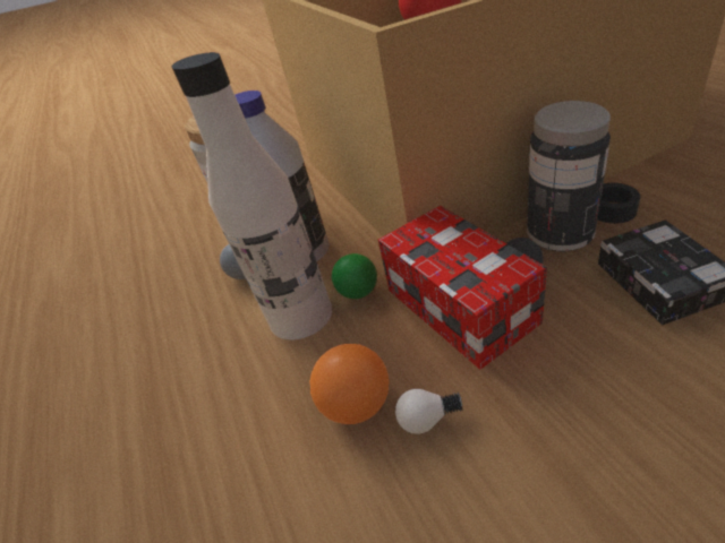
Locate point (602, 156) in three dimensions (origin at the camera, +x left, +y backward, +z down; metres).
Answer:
(-0.200, -0.376, -0.096)

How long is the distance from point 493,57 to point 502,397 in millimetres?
269

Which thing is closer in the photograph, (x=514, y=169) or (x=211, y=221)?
(x=514, y=169)

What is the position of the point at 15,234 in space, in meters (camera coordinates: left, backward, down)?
(0.467, -0.682, -0.050)

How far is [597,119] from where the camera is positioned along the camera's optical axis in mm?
366

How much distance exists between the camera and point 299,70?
1.760ft

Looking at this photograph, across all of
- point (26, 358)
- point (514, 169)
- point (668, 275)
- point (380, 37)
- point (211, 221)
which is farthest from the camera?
point (211, 221)

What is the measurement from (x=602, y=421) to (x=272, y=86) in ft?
2.925

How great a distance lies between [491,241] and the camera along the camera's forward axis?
375 mm

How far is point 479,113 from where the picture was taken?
0.396 metres

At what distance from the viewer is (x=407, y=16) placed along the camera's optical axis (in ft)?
1.829

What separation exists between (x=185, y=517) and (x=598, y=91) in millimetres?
501

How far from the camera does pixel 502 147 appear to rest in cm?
42.7

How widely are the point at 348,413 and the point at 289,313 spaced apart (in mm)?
118

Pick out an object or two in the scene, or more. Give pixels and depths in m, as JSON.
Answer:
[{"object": "bottle", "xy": [254, 205], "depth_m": 0.337}, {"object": "jar", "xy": [566, 173], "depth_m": 0.382}, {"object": "ball", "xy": [354, 276], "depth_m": 0.421}]

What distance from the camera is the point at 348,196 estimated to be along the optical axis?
0.576 meters

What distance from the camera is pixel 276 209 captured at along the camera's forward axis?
34.8 centimetres

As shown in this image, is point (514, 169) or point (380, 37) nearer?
point (380, 37)
